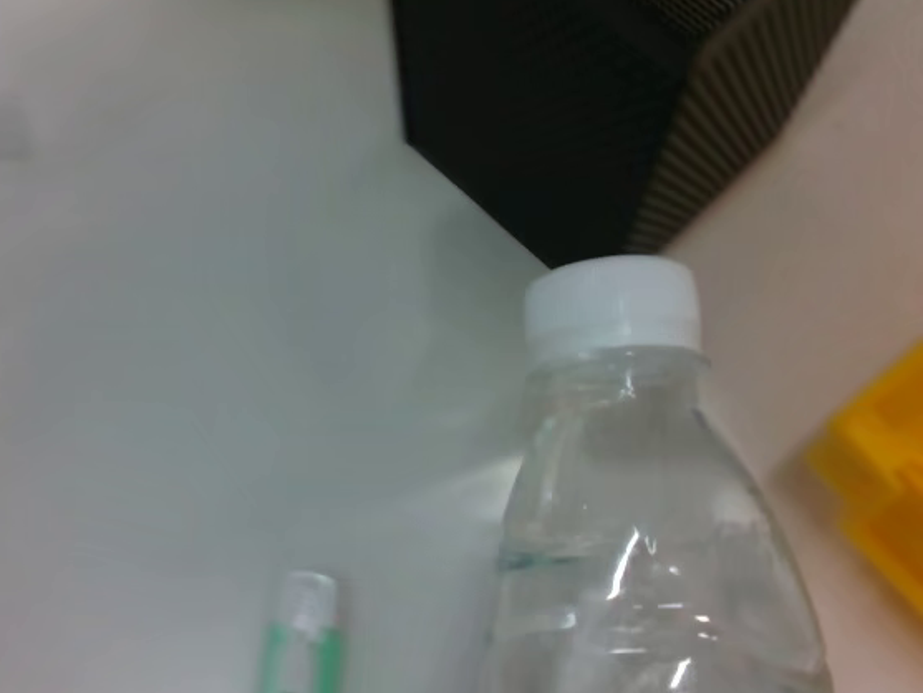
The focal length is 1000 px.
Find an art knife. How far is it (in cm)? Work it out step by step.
Pixel: (297, 677)
Endpoints: (261, 669), (339, 681)
Size in the image = √((339 - 261)² + (681 - 669)²) = 79 px
Physical size ≈ 1.7 cm
Depth = focal length · physical size / size in the image = 1000 · 1.7 / 79 = 21.5 cm
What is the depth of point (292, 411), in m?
0.247
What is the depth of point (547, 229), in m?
0.239
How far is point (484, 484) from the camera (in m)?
0.240
